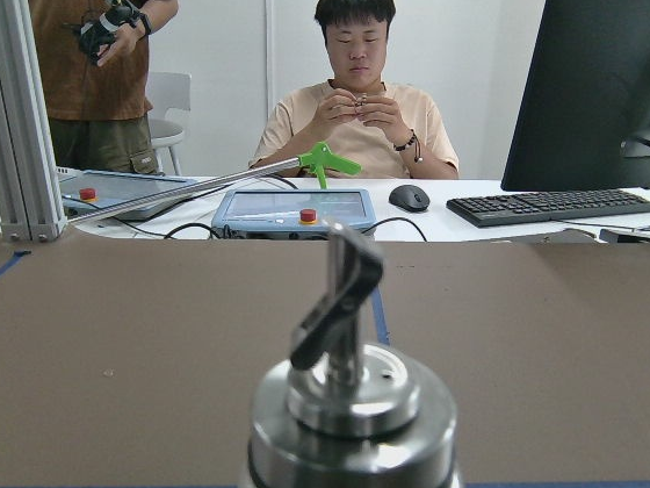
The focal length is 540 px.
Can you measure point [560, 5] to point [167, 356]? Report lengths in centimeters.
61.6 centimetres

How long would a straight line from point [279, 346] to point [618, 392] be? Report lengths in centimeters.
26.9 centimetres

What's the depth to point [167, 356]? Report lengths in centimeters.
43.9 centimetres

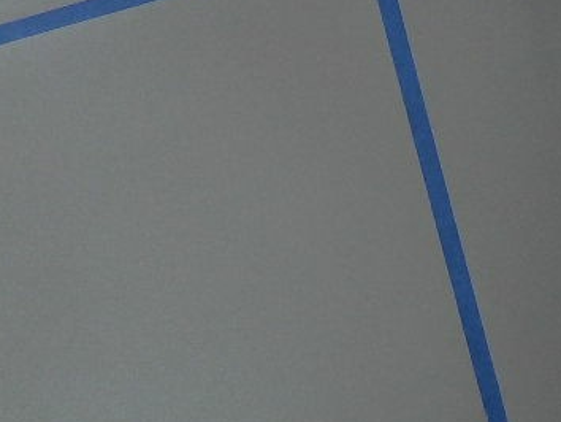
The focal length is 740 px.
Can you measure point [45, 402] to point [358, 164]? Report lengths in centimeters.
20.8 centimetres

How long would a straight line from point [393, 45] to point [40, 224] be? Report lengths in centimeters.
20.6 centimetres

What's the depth to point [45, 402]? Report lengths in centimeters.
40.0 centimetres

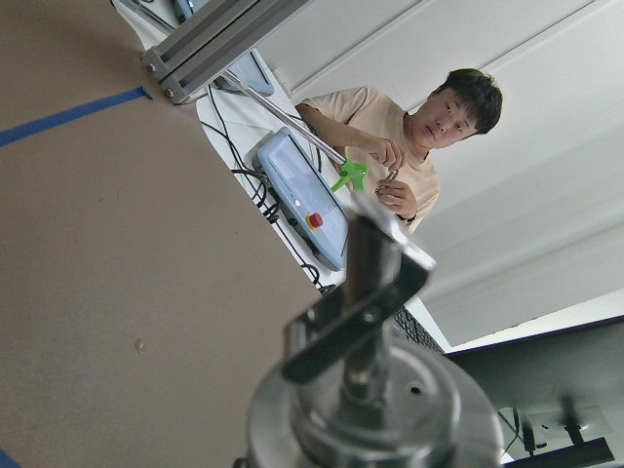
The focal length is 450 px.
Can you measure point [347, 45] to point [12, 180]? Report lengths in centimeters.
221.5 centimetres

How long would a straight line from point [573, 127] to point [229, 401] be? Report lengths in centimeters.
243.3 centimetres

What's the depth to point [351, 37]? Report lengths in centimeters.
227.5 centimetres

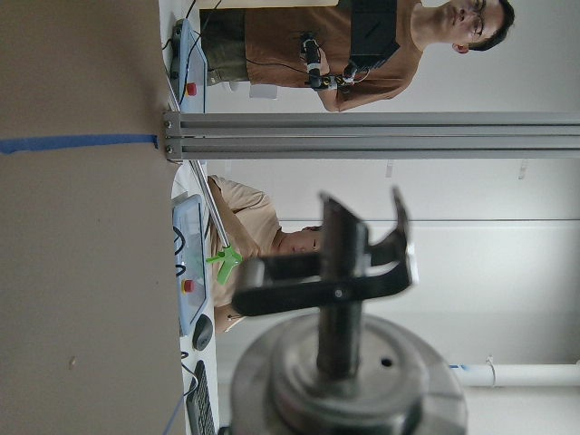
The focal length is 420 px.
Can you measure point [382, 242] to point [27, 299]? Report lengths in centimeters.
24.4 centimetres

How long would a straight line from point [81, 50] to point [415, 406] be? Report lengths in centimeters.
37.0 centimetres

What's the depth to point [81, 50]? Report lengths in centimeters.
35.9 centimetres

